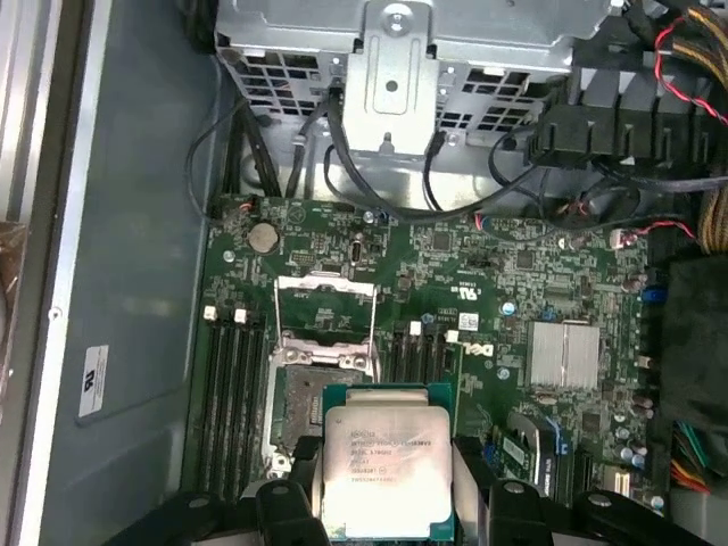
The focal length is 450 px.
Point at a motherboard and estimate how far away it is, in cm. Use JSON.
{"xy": [322, 295], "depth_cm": 31.1}
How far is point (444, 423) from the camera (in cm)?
15.4
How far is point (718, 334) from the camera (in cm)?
23.7
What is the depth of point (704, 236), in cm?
25.4
